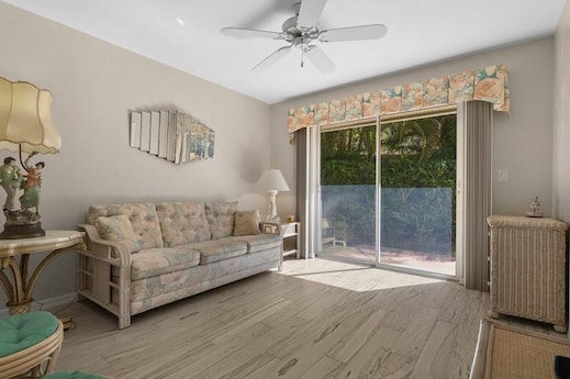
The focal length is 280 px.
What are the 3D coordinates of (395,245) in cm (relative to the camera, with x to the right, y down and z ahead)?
(147, 75, 385)

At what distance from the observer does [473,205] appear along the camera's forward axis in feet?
10.3

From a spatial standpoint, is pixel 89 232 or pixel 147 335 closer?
pixel 147 335

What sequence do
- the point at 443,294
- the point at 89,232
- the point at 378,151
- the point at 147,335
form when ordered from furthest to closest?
1. the point at 378,151
2. the point at 443,294
3. the point at 89,232
4. the point at 147,335

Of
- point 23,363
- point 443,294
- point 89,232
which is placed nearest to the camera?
point 23,363

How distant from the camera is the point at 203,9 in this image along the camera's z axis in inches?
90.9

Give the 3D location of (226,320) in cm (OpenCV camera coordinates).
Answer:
(-48, 106, 225)

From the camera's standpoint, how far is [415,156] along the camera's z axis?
370 cm

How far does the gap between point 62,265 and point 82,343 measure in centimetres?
100

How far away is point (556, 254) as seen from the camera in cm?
220

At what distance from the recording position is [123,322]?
205cm

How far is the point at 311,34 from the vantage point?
2.32m

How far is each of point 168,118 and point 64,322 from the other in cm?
226

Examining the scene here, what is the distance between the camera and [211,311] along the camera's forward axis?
2403mm

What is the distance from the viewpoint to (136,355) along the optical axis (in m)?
1.74

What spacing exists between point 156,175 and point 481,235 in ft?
11.9

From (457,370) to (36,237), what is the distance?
110 inches

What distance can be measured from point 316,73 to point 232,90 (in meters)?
1.33

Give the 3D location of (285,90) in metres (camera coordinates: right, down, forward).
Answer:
(-0.01, -1.47, 4.24)

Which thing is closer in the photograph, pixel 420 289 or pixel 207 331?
pixel 207 331

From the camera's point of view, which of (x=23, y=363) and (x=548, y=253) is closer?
(x=23, y=363)

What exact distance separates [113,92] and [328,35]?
2202mm

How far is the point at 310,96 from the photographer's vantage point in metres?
4.46
